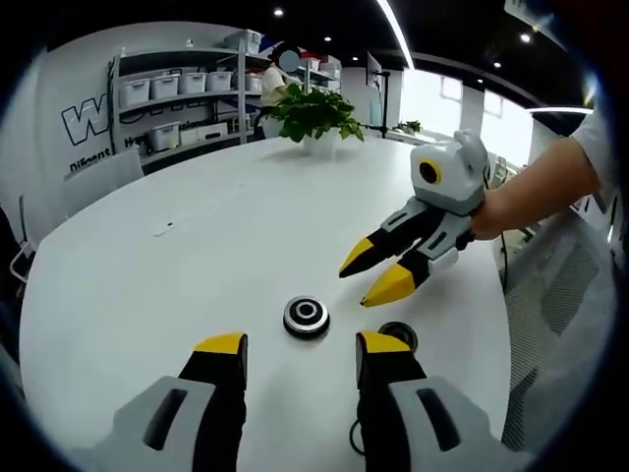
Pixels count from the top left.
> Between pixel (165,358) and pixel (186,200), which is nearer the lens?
Pixel (165,358)
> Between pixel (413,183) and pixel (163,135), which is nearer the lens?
Pixel (413,183)
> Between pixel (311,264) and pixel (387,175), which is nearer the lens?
Pixel (311,264)
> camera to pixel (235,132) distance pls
2301 millimetres
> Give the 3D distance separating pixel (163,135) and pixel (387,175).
2143 millimetres
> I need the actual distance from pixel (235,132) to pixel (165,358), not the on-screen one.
2755 millimetres
